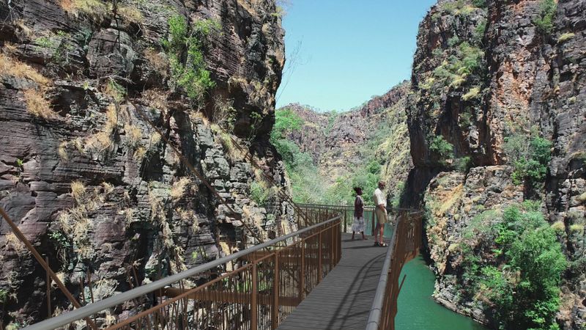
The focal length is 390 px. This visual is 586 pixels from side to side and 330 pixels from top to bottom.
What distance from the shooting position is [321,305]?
22.8 ft

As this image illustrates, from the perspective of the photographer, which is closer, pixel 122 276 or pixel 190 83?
pixel 122 276

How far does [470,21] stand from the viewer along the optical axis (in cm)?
3459

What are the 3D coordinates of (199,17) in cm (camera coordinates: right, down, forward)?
(-354, -557, 1498)

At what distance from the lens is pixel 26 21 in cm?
892

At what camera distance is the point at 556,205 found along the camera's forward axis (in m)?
21.8

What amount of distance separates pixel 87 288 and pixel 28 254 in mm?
1374

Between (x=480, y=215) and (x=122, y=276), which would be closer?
(x=122, y=276)

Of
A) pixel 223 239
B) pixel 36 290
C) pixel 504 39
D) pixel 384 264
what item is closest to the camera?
pixel 384 264

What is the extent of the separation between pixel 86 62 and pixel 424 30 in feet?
136

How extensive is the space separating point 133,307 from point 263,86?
1192 cm

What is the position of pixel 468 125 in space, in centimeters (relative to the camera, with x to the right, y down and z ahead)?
(1352, -302, 3044)

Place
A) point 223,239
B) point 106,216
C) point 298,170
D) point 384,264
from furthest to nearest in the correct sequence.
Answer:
point 298,170 > point 223,239 > point 106,216 > point 384,264

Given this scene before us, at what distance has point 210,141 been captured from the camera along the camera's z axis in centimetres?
1337

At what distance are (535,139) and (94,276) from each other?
2500 cm

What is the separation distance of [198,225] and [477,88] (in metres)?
26.6

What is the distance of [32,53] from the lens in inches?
343

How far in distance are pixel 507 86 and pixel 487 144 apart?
4.23 meters

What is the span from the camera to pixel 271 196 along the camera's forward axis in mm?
15430

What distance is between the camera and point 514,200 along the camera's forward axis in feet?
81.7

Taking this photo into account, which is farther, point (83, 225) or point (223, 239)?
point (223, 239)

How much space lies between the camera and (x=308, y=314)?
255 inches

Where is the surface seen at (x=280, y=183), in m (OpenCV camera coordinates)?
(-0.59, 0.86, 18.09)
